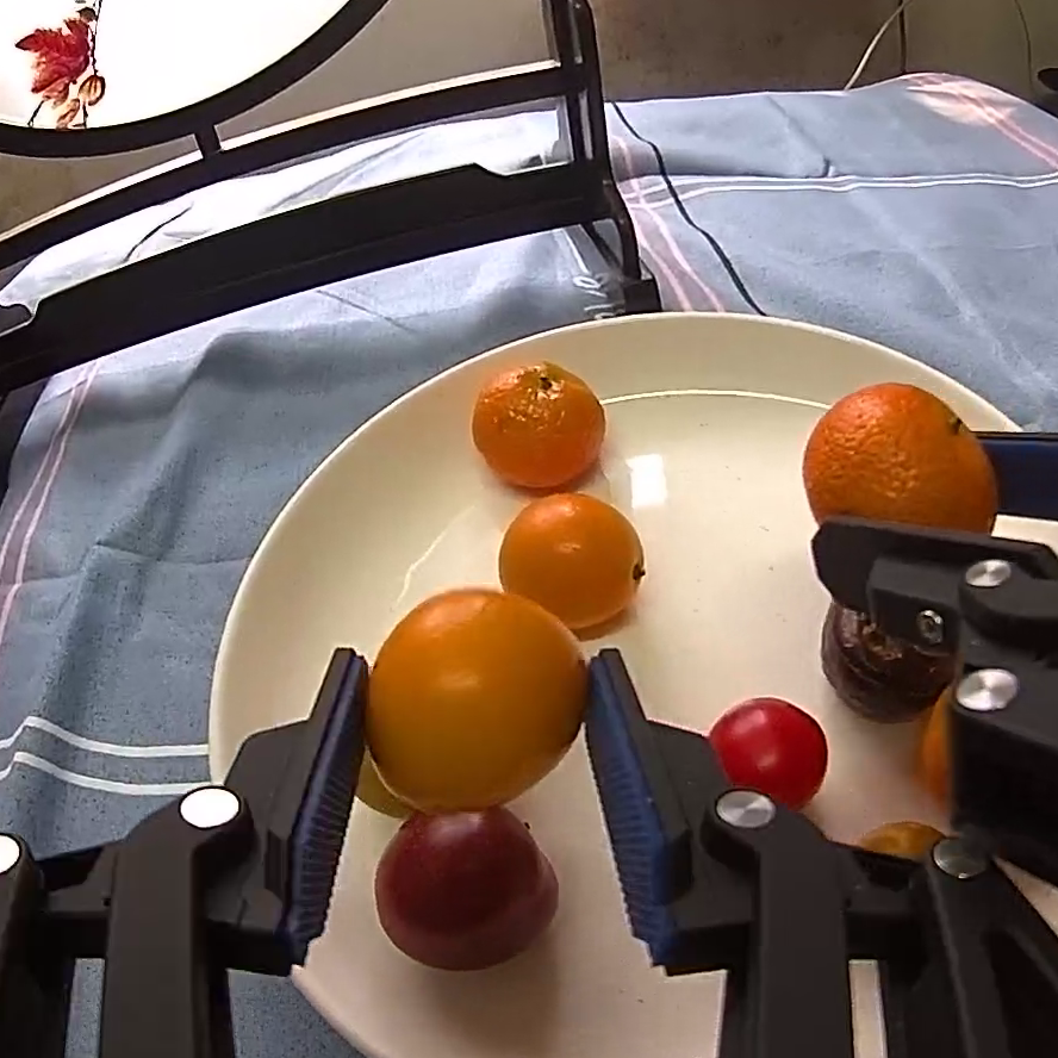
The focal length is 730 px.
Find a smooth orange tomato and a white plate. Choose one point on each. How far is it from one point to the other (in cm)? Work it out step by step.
Smooth orange tomato: pixel (479, 683), depth ≈ 10.2 cm
White plate: pixel (572, 1049), depth ≈ 12.3 cm
Offset in the image plane ≈ 9.5 cm
Depth offset = 12.3 - 10.2 = 2.1 cm
Straight-line distance = √(offset in the image plane² + depth offset²) = √(9.5² + 2.1²) = 9.7 cm
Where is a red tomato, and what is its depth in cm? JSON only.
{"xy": [770, 747], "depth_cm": 14.4}
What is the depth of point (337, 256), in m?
0.337
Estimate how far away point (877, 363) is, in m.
0.224
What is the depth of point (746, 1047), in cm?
4.6
